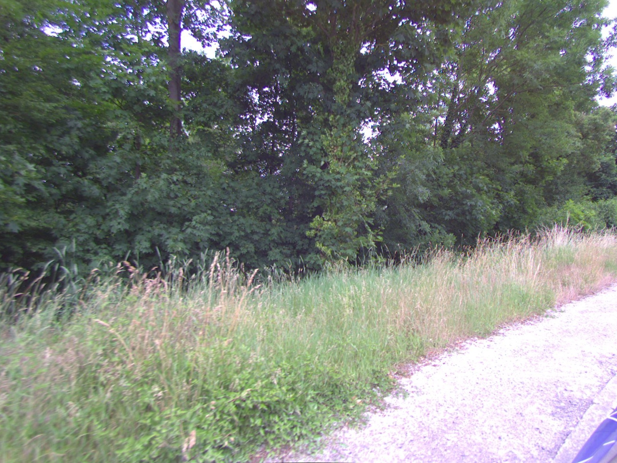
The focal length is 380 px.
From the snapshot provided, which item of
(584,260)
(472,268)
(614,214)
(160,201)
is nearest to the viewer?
(472,268)

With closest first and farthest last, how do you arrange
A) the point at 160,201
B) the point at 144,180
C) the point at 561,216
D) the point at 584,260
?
the point at 144,180 → the point at 160,201 → the point at 584,260 → the point at 561,216

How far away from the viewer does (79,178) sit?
7.83 metres

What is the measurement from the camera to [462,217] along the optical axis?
14.0m

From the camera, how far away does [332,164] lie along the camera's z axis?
8.10 metres

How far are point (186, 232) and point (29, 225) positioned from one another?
8.67 feet

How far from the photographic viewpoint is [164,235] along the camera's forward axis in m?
7.59

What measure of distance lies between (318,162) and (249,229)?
268cm

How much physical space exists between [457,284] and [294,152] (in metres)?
5.27

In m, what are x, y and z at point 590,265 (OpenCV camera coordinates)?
(6.48, 0.76, 8.76)

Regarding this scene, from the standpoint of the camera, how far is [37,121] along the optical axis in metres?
8.14

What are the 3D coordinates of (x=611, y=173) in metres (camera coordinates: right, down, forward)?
(22.18, -4.12, 27.78)

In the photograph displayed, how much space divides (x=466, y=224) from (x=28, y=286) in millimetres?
14093

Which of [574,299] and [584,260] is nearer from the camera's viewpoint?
[574,299]

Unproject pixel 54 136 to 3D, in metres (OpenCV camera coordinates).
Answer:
(-4.90, -1.78, 7.43)

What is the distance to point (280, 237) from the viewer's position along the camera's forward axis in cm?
1101

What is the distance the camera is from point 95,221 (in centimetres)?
794

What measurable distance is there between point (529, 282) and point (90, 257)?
25.0 feet

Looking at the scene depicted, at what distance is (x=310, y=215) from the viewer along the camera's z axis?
11.6 metres

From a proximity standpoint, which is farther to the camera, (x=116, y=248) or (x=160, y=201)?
(x=160, y=201)

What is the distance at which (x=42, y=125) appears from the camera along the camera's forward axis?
8011 millimetres

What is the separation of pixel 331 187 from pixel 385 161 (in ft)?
13.9

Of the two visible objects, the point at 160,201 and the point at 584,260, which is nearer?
the point at 160,201
